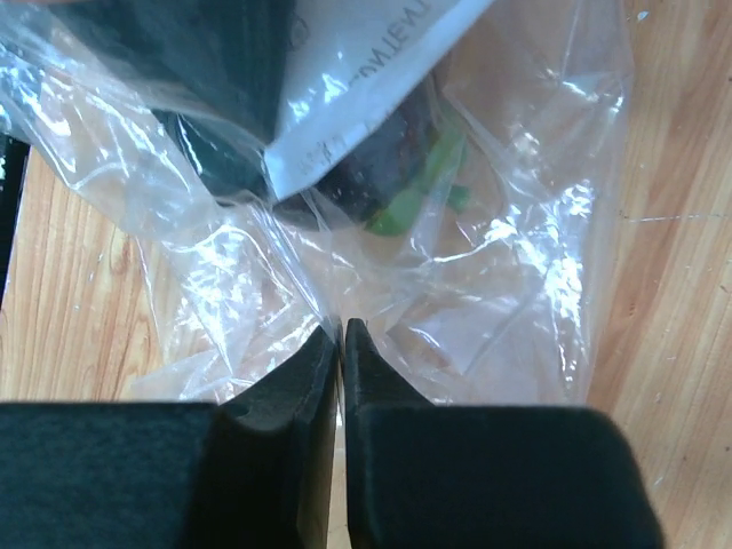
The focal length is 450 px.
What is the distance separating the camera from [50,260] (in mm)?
206

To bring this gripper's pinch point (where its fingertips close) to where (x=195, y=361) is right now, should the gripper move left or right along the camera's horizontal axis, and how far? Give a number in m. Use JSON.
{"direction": "left", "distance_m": 0.068}

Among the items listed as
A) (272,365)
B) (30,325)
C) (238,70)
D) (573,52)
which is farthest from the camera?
(30,325)

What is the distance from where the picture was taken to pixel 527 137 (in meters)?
0.167

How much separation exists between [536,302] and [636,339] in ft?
0.128

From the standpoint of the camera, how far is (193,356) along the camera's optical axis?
0.196m

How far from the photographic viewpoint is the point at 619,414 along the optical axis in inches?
6.69

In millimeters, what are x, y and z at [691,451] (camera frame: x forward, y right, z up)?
(167, 124, -68)

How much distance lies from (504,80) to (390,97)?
0.092 meters

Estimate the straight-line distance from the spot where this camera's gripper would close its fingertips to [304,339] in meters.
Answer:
0.042

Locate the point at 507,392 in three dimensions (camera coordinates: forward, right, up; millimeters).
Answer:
(175, 57, -48)

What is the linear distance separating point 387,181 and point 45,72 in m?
0.164

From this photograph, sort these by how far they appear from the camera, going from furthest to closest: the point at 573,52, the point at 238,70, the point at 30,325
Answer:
the point at 30,325 > the point at 573,52 > the point at 238,70

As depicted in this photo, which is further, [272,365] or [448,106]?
[272,365]

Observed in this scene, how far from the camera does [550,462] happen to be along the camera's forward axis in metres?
0.031

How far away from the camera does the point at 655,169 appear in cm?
16.1

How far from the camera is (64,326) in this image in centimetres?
20.7

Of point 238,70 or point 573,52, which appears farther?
point 573,52

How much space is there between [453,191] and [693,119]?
0.088 meters

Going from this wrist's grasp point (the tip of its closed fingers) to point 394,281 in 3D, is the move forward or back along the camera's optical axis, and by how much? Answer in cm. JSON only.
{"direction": "forward", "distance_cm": 3.0}

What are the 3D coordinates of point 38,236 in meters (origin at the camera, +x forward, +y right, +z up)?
(0.206, -0.152, 0.017)

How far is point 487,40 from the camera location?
166 mm

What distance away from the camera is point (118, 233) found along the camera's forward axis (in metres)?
0.199

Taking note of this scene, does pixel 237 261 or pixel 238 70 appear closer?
pixel 238 70

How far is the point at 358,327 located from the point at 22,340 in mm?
182

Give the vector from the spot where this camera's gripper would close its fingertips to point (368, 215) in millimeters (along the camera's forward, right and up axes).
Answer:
(26, 9, 41)

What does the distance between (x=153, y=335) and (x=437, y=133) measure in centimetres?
15.0
